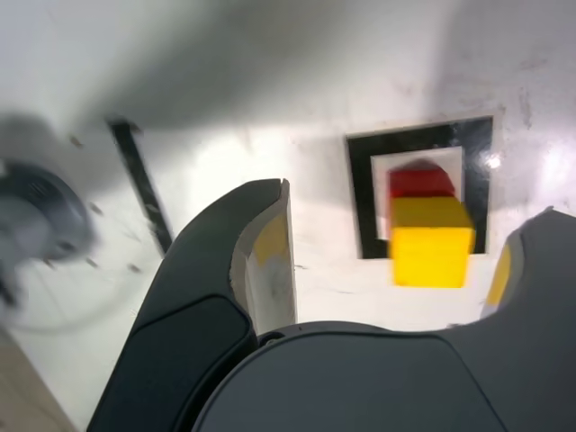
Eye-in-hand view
**Question:** Looking at the picture, what's the actual width of the yellow cube at column 430, row 229, in cm?
**Answer:** 4.2 cm

**Question:** What is the true 3D distance from the yellow cube at column 430, row 229 to the narrow black strip at column 121, row 128, in cm?
**Answer:** 25.1 cm

**Question:** How far is the narrow black strip at column 121, row 128 from me, looking through this camera, in cm?
**Answer:** 29.0 cm

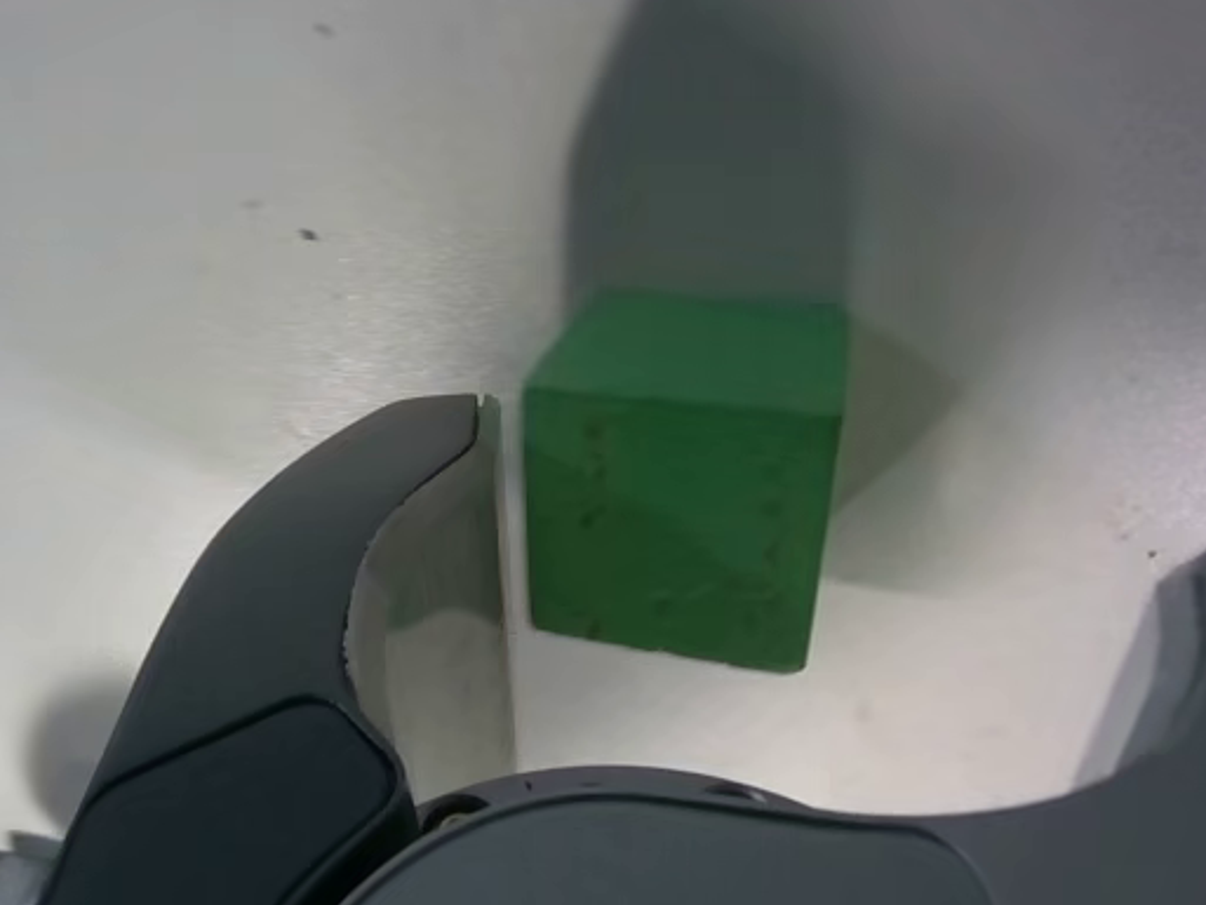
**Question:** Looking at the picture, what's the actual width of the green cube at column 682, row 419, in cm?
**Answer:** 3.5 cm

**Question:** How far is the green cube at column 682, row 419 from me, looking through this camera, in cm?
**Answer:** 10.3 cm

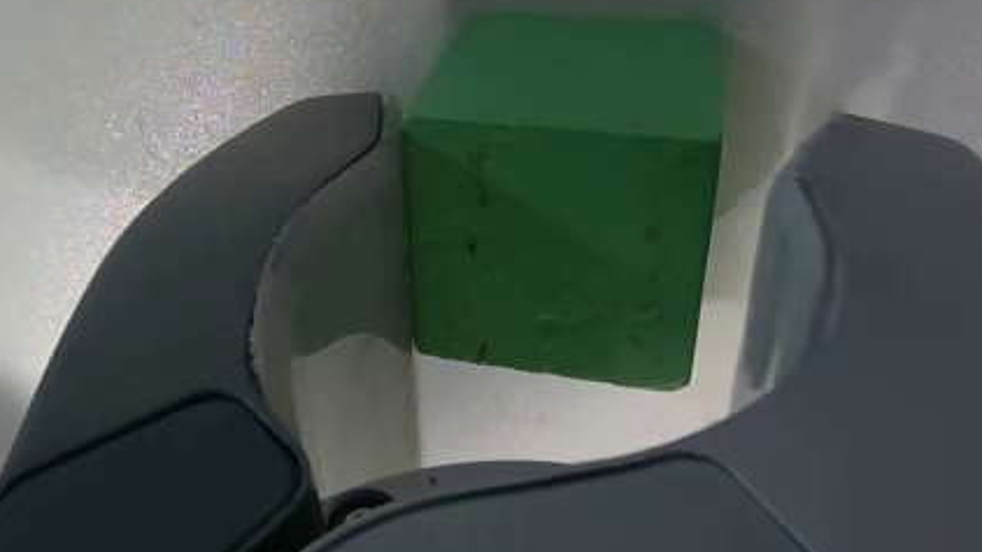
**Question:** How far is the green cube at column 559, row 136 from me, looking through this camera, in cm?
**Answer:** 10.5 cm

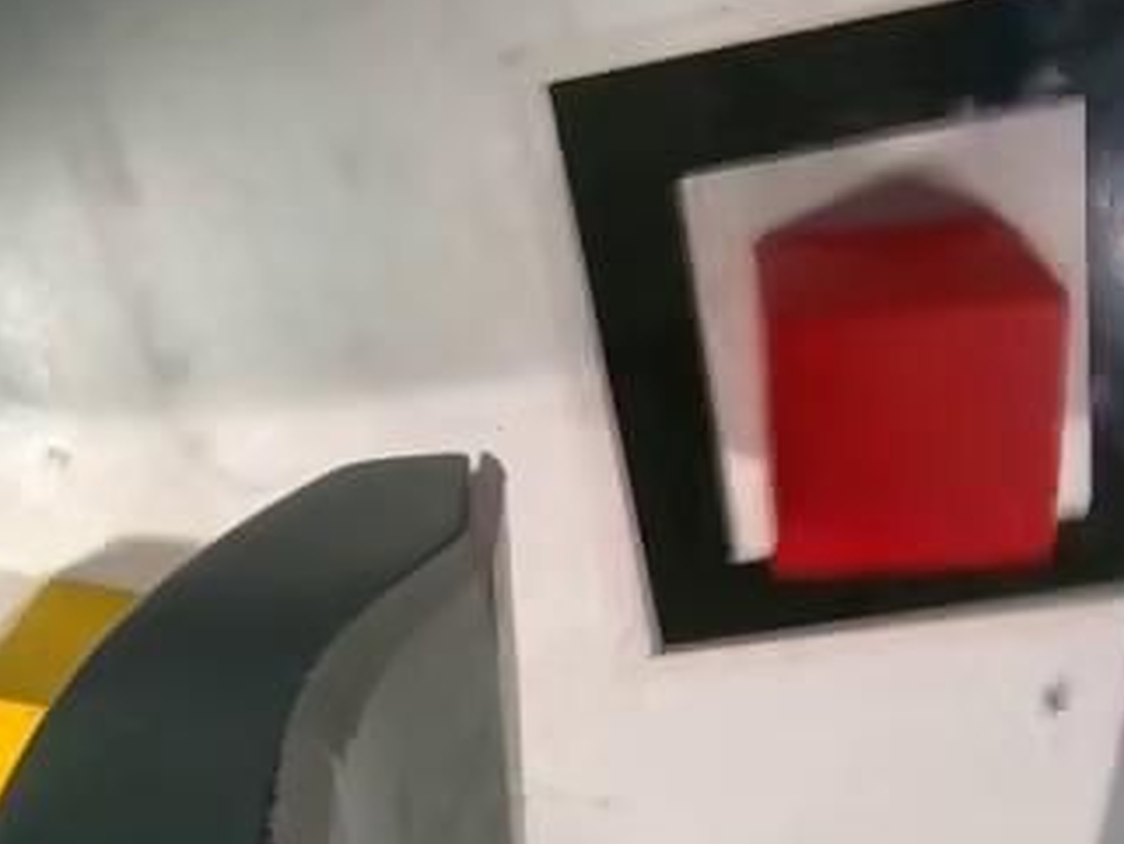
**Question:** How far is the red cube at column 912, row 337 from me, looking through this camera, in cm?
**Answer:** 18.4 cm

